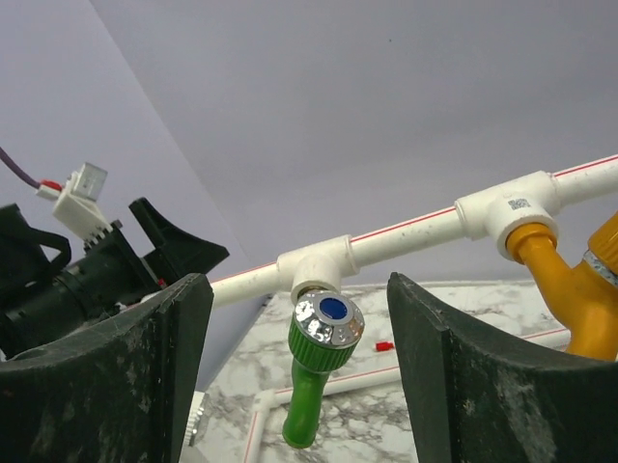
(1) Along the viewing direction, how far away is the spot at pixel (166, 56)?
A: 10.4cm B: 77.0cm C: 20.3cm D: 39.5cm
Solution: B
(2) Along the viewing direction, how far away is the spot at pixel (422, 413)?
A: 10.3cm B: 37.5cm C: 19.7cm
Solution: A
(3) Along the viewing direction, how far away is the spot at pixel (462, 65)?
A: 78.6cm B: 55.2cm
Solution: B
